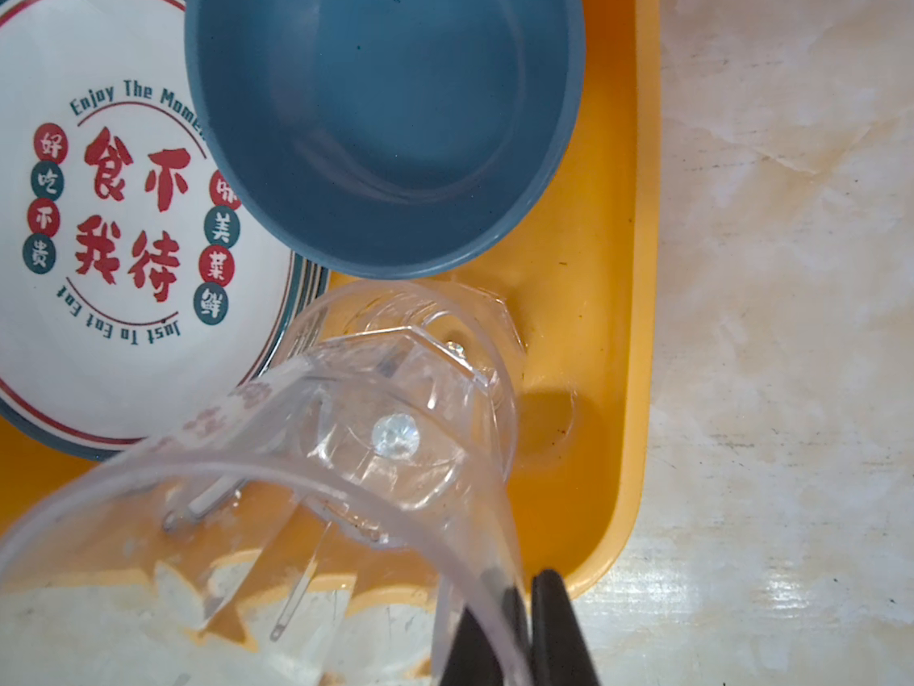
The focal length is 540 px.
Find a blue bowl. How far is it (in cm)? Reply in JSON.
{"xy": [386, 16], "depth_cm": 18.4}
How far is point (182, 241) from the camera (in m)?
0.247
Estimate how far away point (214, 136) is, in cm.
16.3
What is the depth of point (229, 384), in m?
0.236
